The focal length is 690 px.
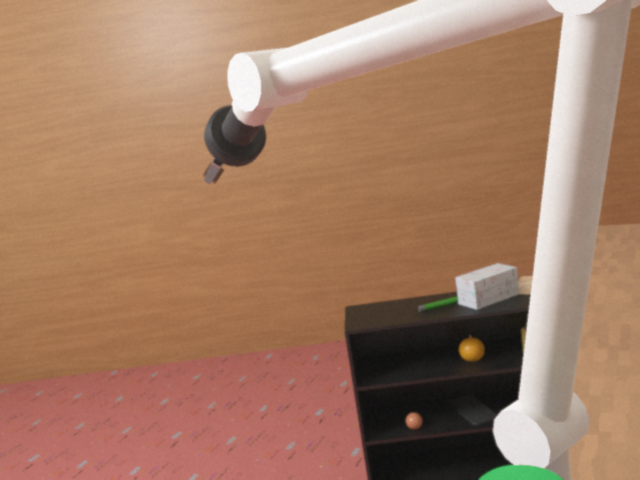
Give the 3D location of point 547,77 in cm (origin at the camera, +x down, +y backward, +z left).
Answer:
(-78.3, -334.0, -109.7)

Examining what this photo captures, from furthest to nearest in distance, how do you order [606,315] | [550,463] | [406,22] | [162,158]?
[162,158], [606,315], [550,463], [406,22]

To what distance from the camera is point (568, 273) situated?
570 mm

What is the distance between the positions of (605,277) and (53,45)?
9.668ft

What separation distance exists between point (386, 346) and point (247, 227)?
1831mm

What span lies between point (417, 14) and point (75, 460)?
8.956ft

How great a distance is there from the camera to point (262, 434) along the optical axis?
2808 mm

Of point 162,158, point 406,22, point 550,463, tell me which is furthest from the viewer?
point 162,158

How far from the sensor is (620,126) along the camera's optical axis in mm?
3375

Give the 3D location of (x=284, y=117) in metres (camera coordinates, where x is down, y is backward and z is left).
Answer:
(-0.609, -3.443, 0.176)

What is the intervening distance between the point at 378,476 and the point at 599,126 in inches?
58.82

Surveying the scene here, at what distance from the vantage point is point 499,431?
65.4cm

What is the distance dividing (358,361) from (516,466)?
129.5cm

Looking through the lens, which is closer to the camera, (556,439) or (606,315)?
(556,439)

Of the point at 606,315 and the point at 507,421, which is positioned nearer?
the point at 507,421

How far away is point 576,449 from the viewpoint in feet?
2.728

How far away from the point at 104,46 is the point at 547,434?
3265 mm

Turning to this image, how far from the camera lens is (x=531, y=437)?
625mm

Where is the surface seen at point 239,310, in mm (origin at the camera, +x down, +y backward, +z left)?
(375, -3682, 428)

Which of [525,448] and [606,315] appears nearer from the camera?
[525,448]

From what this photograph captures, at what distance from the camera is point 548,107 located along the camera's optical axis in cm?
337.1

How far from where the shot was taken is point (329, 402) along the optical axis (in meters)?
2.996

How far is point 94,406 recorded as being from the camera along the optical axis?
131.86 inches
